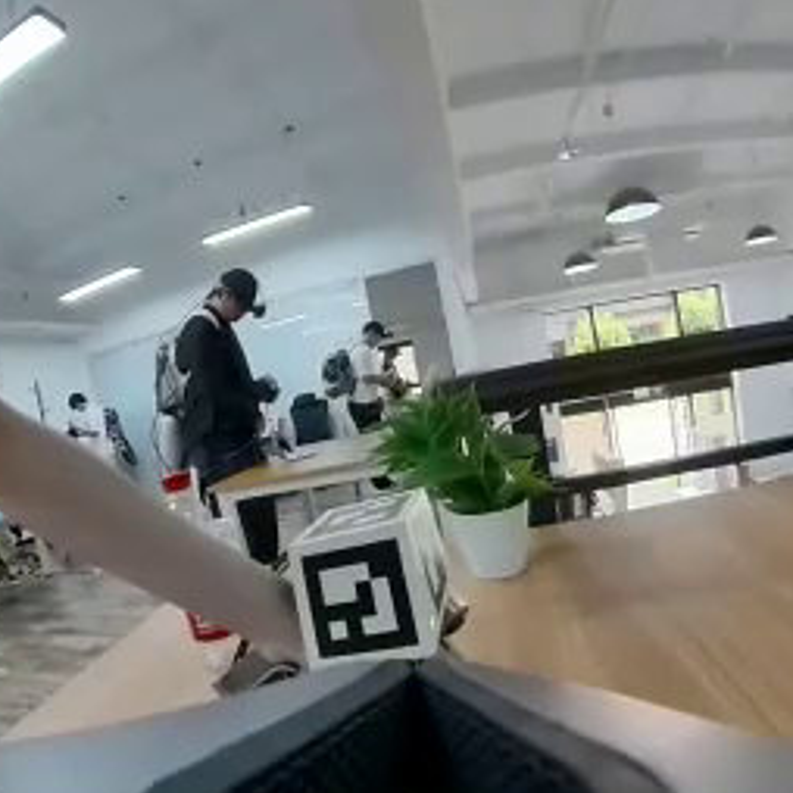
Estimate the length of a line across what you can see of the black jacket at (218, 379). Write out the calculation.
Actual span ≈ 70.7 cm
Endpoints: (213, 316), (224, 449)
Apparent span = √((224 - 213)² + (449 - 316)²) = 133 px
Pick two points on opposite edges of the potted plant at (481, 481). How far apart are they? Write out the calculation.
Actual span ≈ 22.6 cm
Endpoints: (416, 401), (527, 537)
Apparent span = √((527 - 416)² + (537 - 401)²) = 176 px
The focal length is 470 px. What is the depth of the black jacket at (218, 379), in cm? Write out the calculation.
Depth = focal length · actual span / apparent span = 470 · 70.7 / 133 = 249.8 cm
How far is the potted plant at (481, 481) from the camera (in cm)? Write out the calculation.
Depth = focal length · actual span / apparent span = 470 · 22.6 / 176 = 60.4 cm
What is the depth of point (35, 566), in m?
4.263
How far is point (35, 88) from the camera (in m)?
2.505
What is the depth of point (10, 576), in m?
4.074
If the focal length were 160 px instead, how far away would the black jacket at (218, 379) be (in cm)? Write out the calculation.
Depth = focal length · actual span / apparent span = 160 · 70.7 / 133 = 85.1 cm
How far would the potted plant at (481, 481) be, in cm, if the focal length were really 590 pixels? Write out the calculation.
Depth = focal length · actual span / apparent span = 590 · 22.6 / 176 = 75.8 cm
